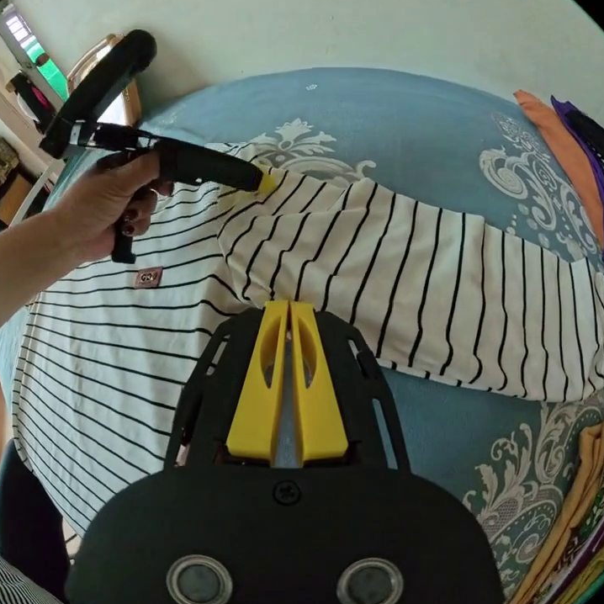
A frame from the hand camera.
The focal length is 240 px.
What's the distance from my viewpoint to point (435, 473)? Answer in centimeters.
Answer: Around 14.2 centimeters
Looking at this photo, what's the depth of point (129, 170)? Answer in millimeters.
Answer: Around 139 millimeters
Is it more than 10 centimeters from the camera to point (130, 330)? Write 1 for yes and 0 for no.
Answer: 1
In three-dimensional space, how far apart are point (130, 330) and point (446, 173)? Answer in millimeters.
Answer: Around 444 millimeters
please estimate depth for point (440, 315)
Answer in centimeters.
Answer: Around 18.4 centimeters
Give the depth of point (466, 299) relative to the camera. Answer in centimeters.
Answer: Around 18.2 centimeters
